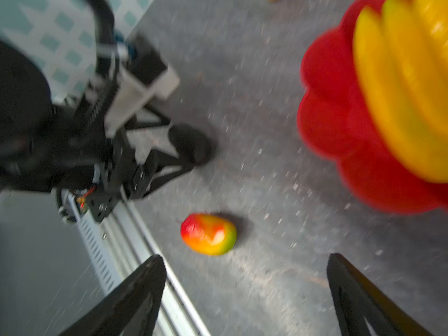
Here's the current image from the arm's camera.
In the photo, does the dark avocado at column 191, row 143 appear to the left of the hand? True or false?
true
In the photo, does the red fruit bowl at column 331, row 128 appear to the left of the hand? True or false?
false
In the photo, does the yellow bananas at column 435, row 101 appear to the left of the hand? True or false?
false
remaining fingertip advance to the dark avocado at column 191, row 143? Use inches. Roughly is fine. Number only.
8
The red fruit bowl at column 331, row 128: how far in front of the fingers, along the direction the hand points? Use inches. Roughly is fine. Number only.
7
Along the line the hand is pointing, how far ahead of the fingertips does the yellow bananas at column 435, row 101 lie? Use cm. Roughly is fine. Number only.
13
